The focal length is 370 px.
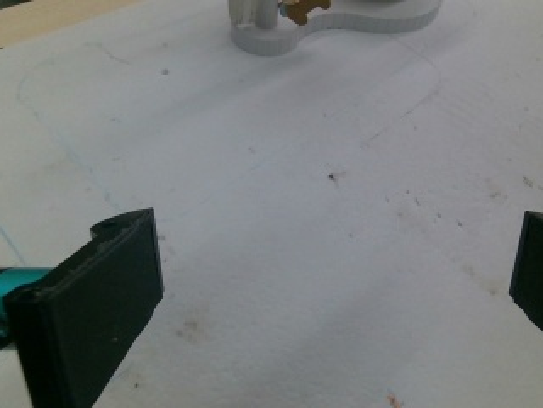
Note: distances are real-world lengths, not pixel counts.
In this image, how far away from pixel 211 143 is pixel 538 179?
0.239 meters

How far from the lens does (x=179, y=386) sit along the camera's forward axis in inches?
6.90

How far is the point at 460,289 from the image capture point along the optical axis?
207mm

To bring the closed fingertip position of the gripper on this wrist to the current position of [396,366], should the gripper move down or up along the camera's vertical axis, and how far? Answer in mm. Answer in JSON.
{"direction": "down", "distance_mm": 76}

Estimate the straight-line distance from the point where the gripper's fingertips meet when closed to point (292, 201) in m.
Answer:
0.122

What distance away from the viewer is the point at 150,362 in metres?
0.179

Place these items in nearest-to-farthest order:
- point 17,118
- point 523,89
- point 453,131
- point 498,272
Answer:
1. point 498,272
2. point 17,118
3. point 453,131
4. point 523,89

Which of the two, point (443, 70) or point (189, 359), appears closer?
point (189, 359)

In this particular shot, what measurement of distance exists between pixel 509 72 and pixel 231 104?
262 mm

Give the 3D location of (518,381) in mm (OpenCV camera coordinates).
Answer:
(129, 93, 182)

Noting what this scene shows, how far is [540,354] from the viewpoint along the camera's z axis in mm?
189

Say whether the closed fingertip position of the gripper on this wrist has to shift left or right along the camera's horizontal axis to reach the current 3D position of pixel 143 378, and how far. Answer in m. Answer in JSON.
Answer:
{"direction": "left", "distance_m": 0.078}

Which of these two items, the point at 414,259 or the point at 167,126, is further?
the point at 167,126

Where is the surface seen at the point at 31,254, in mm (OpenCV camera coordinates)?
(-128, 27, 207)

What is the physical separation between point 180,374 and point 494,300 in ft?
0.580

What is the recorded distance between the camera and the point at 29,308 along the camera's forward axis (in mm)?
56

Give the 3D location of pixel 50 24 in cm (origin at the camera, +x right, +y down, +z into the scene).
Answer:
(-19.1, -15.6, 33.3)

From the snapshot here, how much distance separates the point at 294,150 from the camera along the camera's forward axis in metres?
0.256

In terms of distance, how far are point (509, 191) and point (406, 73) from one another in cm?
13.2

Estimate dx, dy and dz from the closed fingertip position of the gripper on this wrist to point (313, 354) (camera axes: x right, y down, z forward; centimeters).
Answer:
(0.3, 6.9, 7.3)

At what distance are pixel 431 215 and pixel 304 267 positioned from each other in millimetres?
94

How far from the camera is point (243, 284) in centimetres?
20.3

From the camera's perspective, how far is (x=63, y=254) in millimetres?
207

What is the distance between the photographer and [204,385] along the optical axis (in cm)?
17.6

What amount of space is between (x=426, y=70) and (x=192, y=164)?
22.3 centimetres

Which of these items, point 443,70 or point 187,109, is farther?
point 443,70

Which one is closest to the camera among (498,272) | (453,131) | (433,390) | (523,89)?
(433,390)
